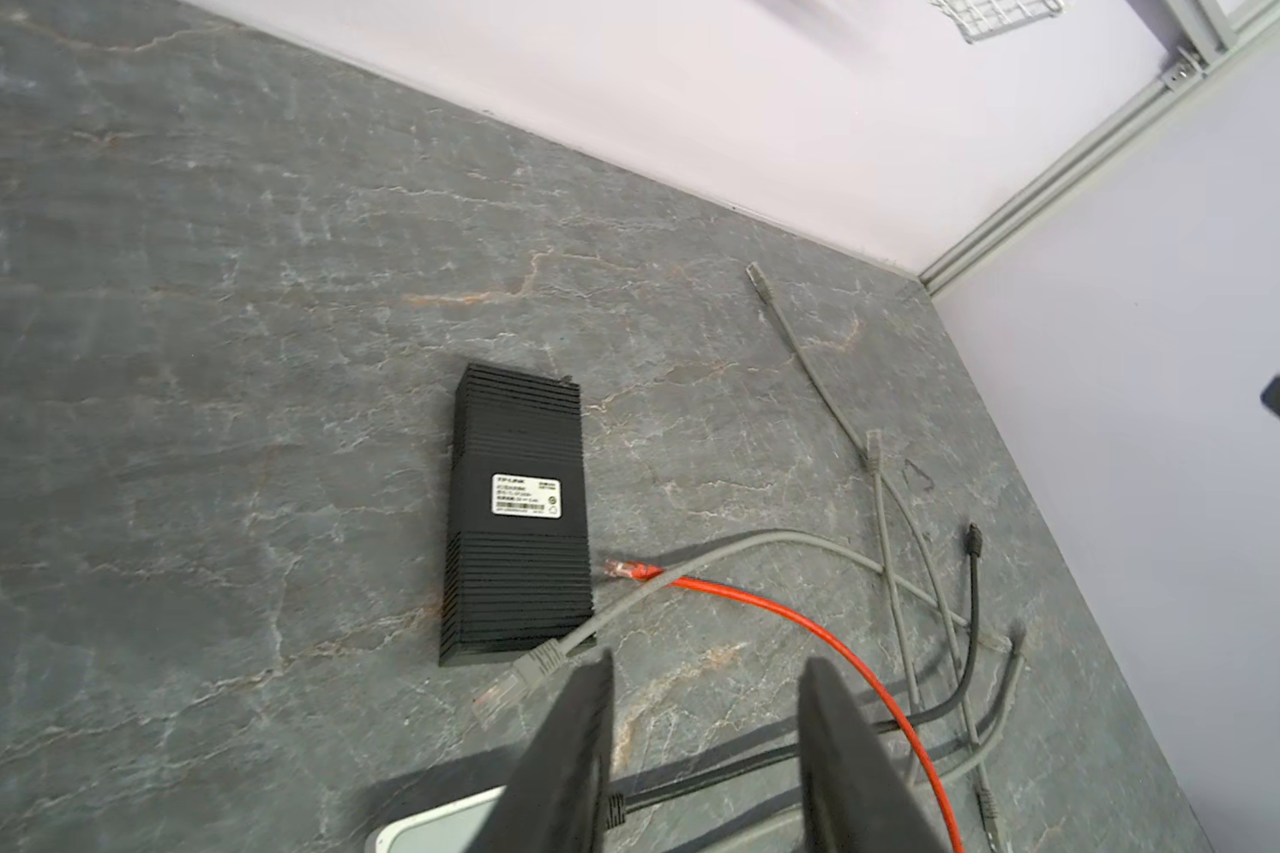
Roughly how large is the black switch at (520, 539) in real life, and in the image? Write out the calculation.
Actual size ≈ 14.1 cm
Edges: (515, 658), (529, 373)
Apparent size = sqrt((529 - 515)^2 + (658 - 373)^2) = 285 px
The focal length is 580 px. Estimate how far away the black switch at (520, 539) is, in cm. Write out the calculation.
Distance from the camera = focal length * actual size / apparent size = 580 * 14.1 / 285 = 28.7 cm
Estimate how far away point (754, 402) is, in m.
0.487
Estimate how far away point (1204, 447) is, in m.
0.642
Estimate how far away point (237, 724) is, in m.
0.217
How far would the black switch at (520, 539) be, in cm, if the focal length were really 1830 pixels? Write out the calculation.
Distance from the camera = focal length * actual size / apparent size = 1830 * 14.1 / 285 = 90.5 cm
